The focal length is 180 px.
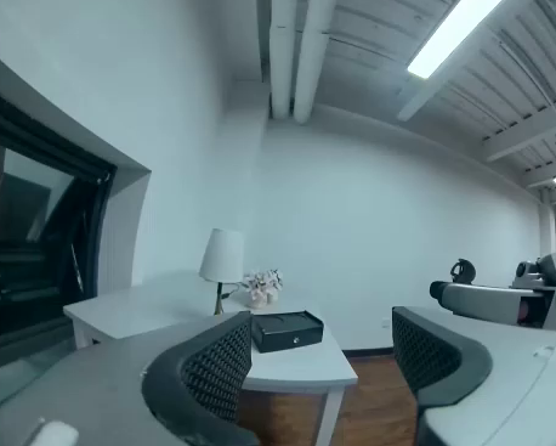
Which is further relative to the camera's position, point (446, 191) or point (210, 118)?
point (446, 191)

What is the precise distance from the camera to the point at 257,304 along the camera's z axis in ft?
2.954

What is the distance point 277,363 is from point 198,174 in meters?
1.369

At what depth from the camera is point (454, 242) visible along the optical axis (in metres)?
1.573

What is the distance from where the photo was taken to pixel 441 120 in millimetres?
1590

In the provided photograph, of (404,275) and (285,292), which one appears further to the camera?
(404,275)

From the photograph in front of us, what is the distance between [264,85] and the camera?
60.40 inches

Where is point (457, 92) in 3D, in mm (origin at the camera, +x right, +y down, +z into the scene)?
(1903, -1463, 1140)

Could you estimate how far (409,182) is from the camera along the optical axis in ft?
5.374

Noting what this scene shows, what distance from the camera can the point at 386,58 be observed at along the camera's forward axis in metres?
1.162

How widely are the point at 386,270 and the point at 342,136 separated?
1.454 metres

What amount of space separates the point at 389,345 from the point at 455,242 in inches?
57.87

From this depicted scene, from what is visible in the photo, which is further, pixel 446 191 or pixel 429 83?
pixel 446 191

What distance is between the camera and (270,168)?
66.62 inches

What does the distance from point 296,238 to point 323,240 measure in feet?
0.809

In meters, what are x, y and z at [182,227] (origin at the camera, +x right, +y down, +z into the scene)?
(-0.704, 0.039, 1.324)

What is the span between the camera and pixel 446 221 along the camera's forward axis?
1.595m

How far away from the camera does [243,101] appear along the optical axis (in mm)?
1526

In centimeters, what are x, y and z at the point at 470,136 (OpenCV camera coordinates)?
(272.1, -126.5, 158.9)

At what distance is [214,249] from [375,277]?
5.222 feet

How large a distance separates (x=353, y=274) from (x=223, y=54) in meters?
2.245
